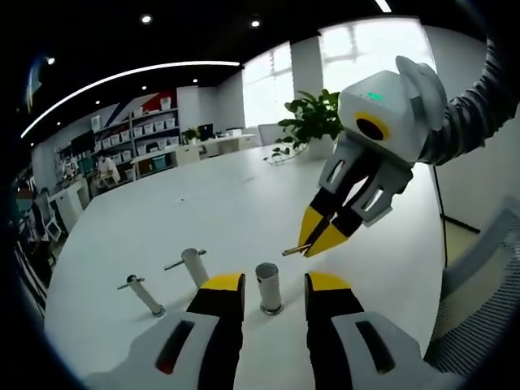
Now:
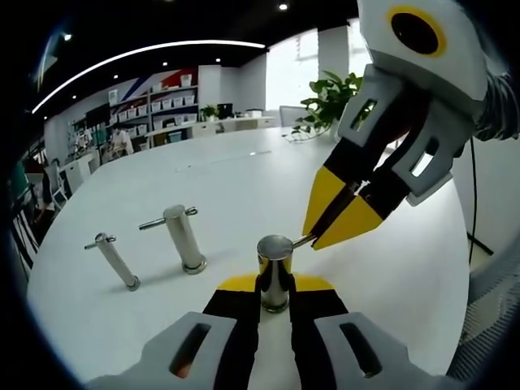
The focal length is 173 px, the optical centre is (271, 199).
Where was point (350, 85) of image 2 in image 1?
[324, 101]
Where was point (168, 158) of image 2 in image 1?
[160, 191]
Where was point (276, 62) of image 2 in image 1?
[252, 78]
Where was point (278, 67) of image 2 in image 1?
[254, 84]
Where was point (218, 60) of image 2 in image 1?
[195, 81]
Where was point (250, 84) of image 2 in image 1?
[228, 102]
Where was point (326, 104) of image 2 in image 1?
[302, 123]
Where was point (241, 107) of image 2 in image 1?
[221, 127]
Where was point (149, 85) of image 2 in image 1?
[130, 110]
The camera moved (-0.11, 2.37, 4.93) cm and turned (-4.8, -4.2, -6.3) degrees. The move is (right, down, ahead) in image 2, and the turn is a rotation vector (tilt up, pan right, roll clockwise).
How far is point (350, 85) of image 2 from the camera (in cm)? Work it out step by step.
Match in image 1: (324, 101)
Lens distortion: too large to triangulate
Depth by eye ≈ 62.4 cm
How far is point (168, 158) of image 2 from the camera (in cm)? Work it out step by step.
Match in image 1: (160, 191)
Lens distortion: too large to triangulate
Depth by eye ≈ 52.1 cm
